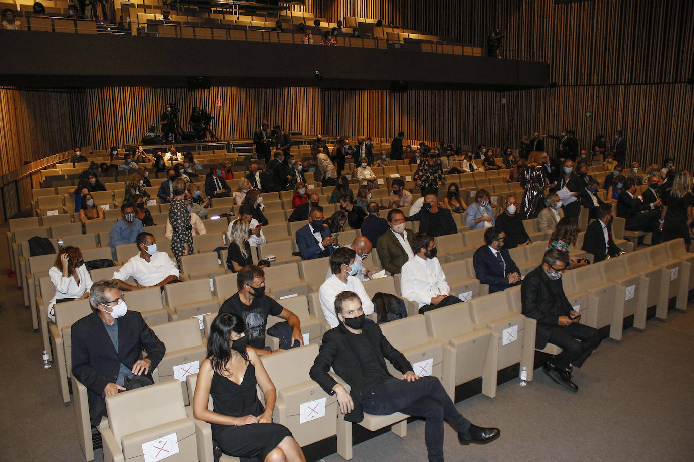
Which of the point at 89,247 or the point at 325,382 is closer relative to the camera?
the point at 325,382

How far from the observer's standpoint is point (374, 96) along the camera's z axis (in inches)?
825

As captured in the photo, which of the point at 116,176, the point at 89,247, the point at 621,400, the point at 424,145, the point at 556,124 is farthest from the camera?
the point at 556,124

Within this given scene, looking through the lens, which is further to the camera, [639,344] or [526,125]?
[526,125]

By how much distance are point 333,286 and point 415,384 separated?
121 cm

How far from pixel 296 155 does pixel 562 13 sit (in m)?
8.82

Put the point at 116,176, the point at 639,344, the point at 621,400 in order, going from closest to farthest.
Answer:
the point at 621,400 < the point at 639,344 < the point at 116,176

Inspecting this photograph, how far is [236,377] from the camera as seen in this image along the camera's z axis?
10.5 feet

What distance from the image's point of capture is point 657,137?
14406 millimetres

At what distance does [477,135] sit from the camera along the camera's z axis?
60.3 ft

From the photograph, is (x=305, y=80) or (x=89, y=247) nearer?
(x=89, y=247)

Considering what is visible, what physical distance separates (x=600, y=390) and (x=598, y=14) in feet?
44.6

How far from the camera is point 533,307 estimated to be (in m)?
4.72

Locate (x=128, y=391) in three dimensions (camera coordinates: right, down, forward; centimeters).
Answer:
(-127, 94, 323)

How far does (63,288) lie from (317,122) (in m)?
16.6

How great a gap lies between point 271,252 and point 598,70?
41.5ft

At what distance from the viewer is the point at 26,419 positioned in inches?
163

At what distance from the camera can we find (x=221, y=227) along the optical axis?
7.71m

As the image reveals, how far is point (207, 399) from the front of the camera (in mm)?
3131

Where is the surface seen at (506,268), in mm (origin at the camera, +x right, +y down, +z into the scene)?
(1624, 377, 5629)

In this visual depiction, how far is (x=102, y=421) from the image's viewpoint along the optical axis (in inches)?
131

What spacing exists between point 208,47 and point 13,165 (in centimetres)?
510

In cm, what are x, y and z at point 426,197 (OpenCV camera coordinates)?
(101, -43, 702)
